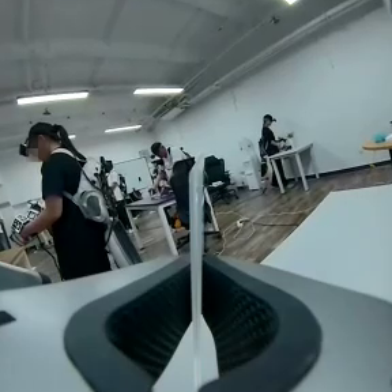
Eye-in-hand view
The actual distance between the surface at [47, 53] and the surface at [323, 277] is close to 15.5 ft.
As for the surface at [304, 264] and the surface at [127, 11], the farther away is the surface at [127, 11].
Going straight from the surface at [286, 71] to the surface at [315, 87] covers 2.5 ft.
